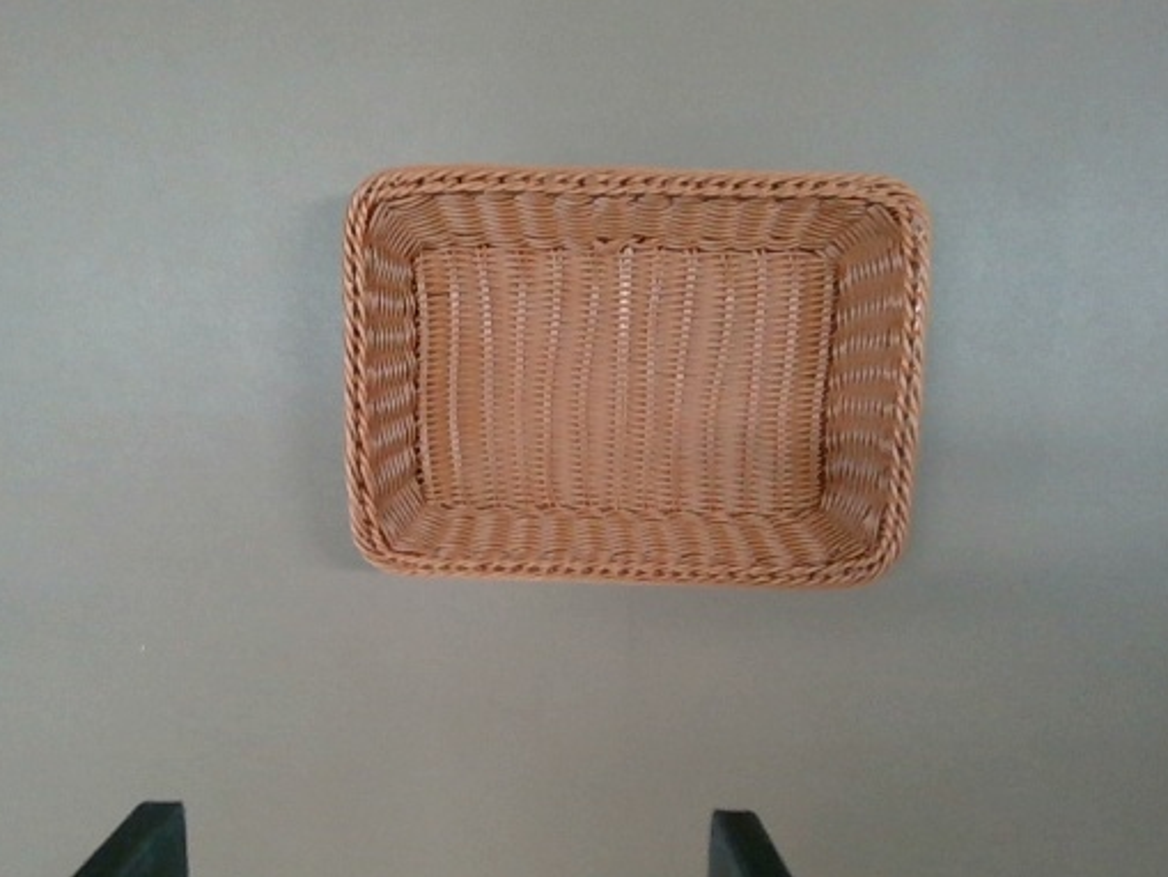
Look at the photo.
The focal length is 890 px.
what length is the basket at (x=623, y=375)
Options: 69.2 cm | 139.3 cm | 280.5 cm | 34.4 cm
34.4 cm
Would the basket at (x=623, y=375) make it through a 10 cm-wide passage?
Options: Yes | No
No
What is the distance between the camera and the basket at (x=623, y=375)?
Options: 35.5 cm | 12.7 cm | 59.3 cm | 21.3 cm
59.3 cm
